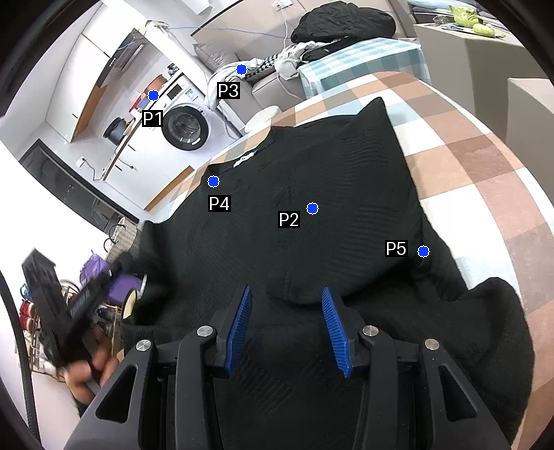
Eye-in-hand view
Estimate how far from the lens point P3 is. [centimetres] 136.0 centimeters
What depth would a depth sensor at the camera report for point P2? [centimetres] 24.7 centimeters
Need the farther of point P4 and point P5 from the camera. point P4
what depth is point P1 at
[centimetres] 156.8 centimeters
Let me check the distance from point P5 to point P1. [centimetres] 263.0 centimeters
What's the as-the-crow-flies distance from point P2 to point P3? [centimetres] 185.6 centimeters
